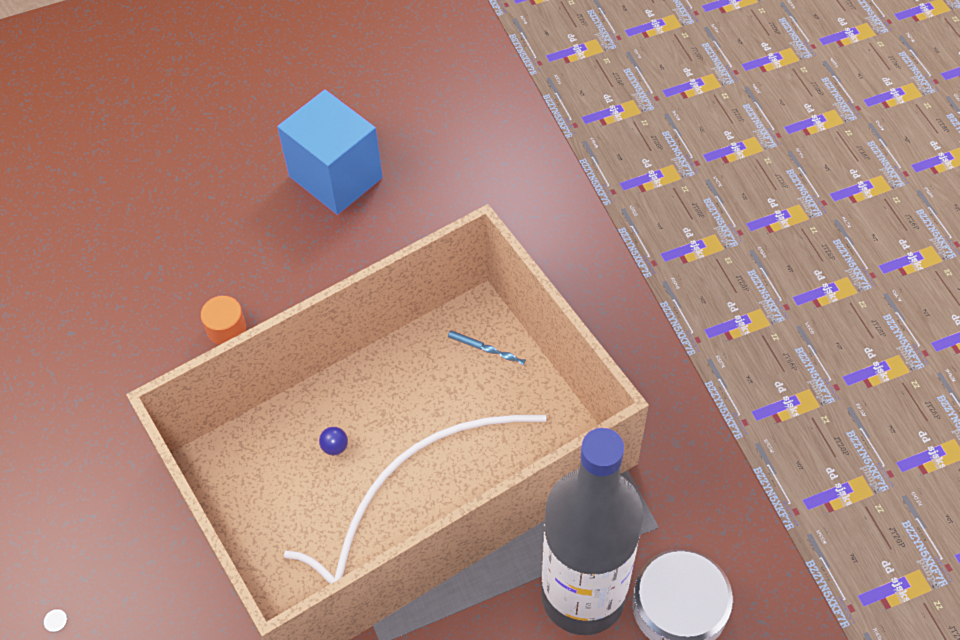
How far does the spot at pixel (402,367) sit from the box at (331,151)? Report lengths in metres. Around 0.24 m.
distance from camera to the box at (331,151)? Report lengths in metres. Around 1.35 m.
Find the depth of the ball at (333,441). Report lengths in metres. Around 1.24 m.
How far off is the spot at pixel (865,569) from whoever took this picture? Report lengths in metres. Around 1.88 m.
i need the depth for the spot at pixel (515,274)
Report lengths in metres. Around 1.27 m.
